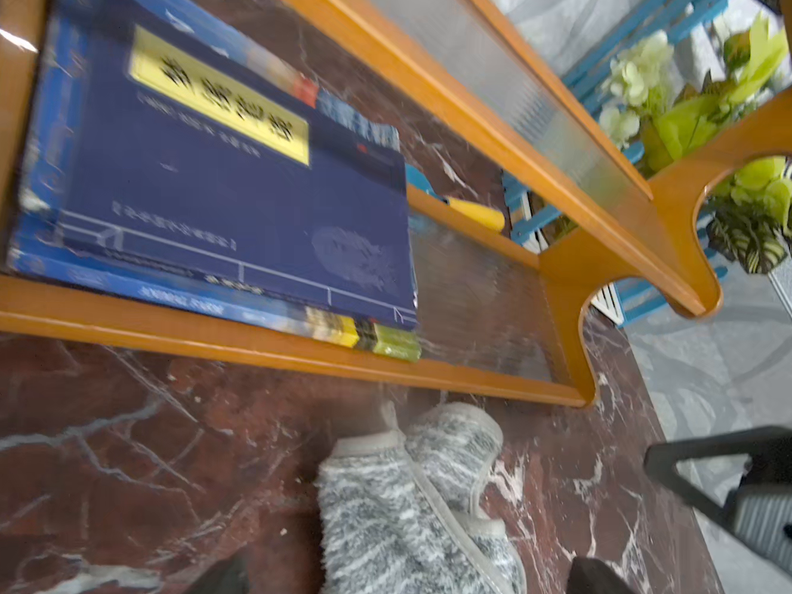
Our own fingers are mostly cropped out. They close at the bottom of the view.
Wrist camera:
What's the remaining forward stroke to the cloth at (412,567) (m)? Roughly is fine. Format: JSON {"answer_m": 0.08}
